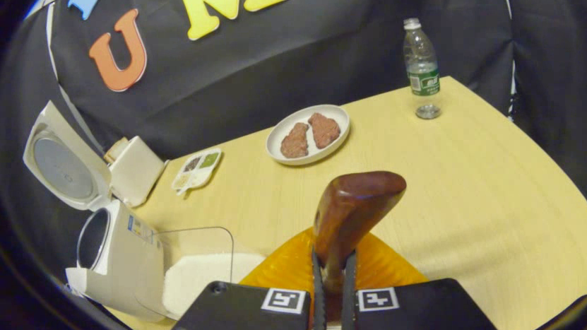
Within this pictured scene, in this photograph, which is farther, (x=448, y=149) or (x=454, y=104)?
(x=454, y=104)

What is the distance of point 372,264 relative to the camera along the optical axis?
0.325ft

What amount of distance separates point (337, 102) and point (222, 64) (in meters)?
0.379

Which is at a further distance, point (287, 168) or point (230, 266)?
point (287, 168)

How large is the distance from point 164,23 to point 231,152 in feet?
1.762

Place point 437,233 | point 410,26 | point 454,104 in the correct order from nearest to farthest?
point 437,233 → point 410,26 → point 454,104

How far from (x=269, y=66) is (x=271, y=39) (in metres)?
0.088

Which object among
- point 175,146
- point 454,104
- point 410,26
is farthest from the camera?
point 175,146

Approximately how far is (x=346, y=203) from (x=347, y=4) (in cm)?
64.1

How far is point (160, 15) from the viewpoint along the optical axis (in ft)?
1.592

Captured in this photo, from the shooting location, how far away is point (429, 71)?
1.018 feet

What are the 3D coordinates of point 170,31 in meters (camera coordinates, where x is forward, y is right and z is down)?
(0.527, -0.423, -0.454)

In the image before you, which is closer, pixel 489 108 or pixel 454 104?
pixel 489 108

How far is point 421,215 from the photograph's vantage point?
26.3 centimetres

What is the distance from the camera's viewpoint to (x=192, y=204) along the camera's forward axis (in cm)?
51.0

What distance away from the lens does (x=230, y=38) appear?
0.551 meters

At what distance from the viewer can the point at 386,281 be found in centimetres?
8.4

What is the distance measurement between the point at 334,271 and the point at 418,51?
15.35 inches

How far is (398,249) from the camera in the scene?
0.804ft

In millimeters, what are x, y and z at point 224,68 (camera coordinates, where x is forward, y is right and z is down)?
(608, -221, -319)

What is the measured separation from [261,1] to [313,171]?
547 mm

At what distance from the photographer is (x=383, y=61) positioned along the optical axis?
555 mm

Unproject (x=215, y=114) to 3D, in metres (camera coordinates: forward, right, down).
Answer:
(0.705, -0.261, -0.178)
